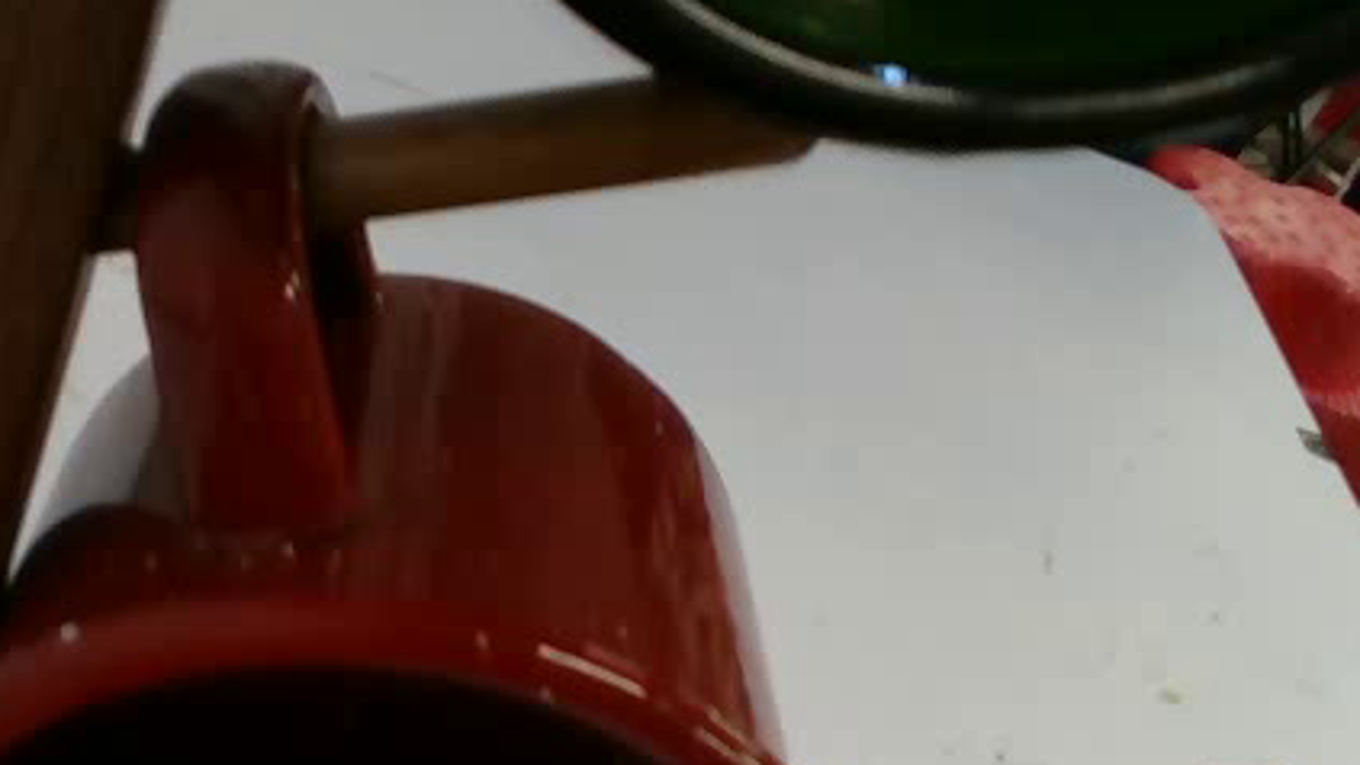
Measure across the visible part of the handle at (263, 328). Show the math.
Actual size ≈ 4.2 cm
Opposite edges: (221, 73), (296, 529)
Size in pixels = √((296 − 221)² + (529 − 73)²) = 462 px
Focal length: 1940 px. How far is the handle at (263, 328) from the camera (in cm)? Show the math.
Distance from the camera = focal length × actual size ÷ size in pixels = 1940 × 4.2 ÷ 462 = 17.6 cm
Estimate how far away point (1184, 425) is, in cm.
57.1
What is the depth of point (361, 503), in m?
0.173
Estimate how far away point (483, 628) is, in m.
0.156
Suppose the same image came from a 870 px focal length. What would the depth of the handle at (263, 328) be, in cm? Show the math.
Distance from the camera = focal length × actual size ÷ size in pixels = 870 × 4.2 ÷ 462 = 7.9 cm
